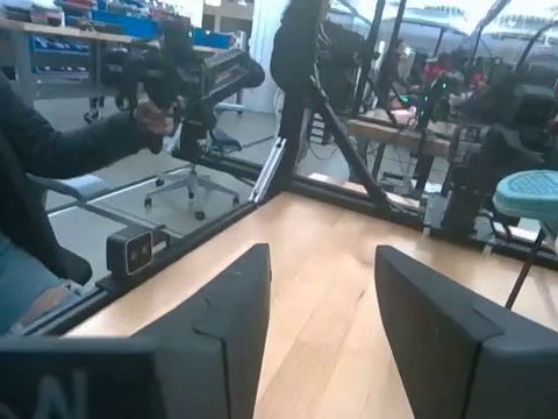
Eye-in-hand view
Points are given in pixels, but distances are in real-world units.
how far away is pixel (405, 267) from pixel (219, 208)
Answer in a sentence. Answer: The distance separating pixel (219, 208) and pixel (405, 267) is roughly 257.8 cm.
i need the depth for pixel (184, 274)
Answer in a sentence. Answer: Seen from the camera, pixel (184, 274) lies at a depth of 46.3 cm.
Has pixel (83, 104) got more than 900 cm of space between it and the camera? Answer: no
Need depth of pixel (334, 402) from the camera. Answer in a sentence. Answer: The depth of pixel (334, 402) is 32.1 cm.
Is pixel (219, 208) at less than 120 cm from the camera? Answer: no
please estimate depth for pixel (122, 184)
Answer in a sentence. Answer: The camera is separated from pixel (122, 184) by 278.7 cm.
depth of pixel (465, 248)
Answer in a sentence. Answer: Seen from the camera, pixel (465, 248) lies at a depth of 66.7 cm.
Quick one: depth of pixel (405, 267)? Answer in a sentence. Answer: Pixel (405, 267) lies at roughly 8.9 cm from the camera.
